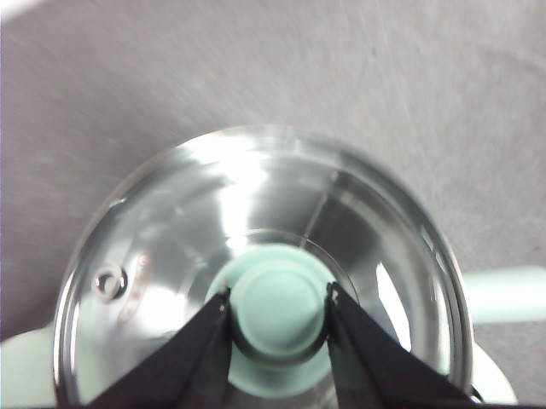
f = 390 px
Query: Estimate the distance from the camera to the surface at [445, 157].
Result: 38 centimeters
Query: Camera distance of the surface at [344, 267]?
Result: 18 centimeters
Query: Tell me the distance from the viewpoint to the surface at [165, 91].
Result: 38 centimeters
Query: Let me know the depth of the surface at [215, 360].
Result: 10 centimeters
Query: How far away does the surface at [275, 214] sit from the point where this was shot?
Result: 18 centimeters
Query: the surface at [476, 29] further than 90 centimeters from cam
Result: no
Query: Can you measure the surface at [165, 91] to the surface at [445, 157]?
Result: 28 centimeters
